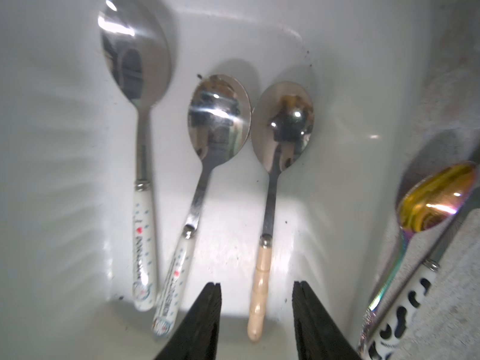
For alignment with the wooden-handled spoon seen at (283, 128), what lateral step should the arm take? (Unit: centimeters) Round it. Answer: right 2
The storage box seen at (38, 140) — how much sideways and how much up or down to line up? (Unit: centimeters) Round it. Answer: left 10; up 6
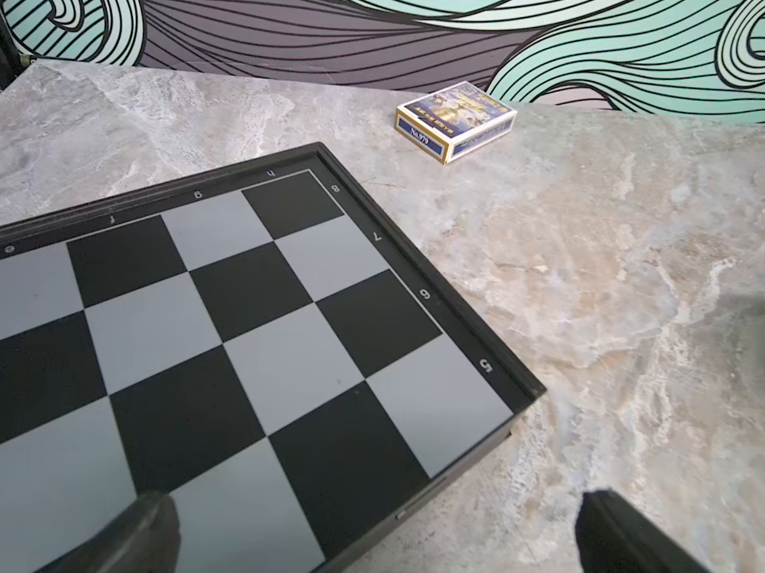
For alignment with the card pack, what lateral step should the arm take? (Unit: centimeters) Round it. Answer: right 6
